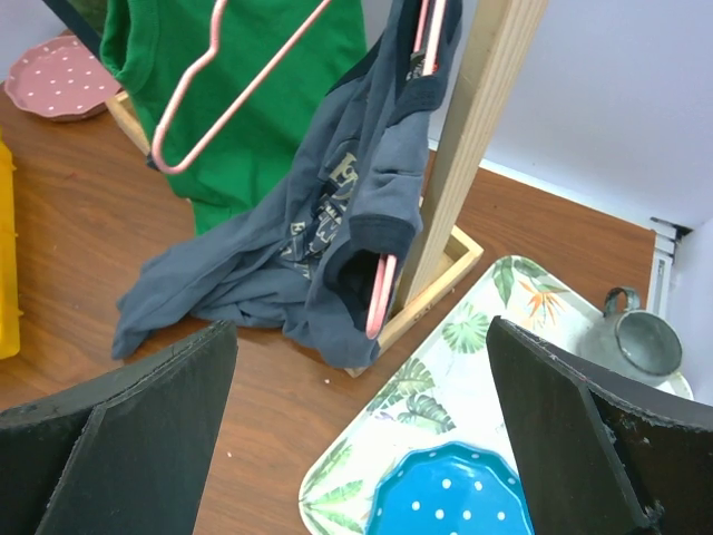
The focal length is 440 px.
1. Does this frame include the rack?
yes
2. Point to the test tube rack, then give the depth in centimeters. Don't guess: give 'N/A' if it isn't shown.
N/A
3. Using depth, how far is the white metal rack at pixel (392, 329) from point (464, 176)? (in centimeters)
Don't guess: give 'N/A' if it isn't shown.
N/A
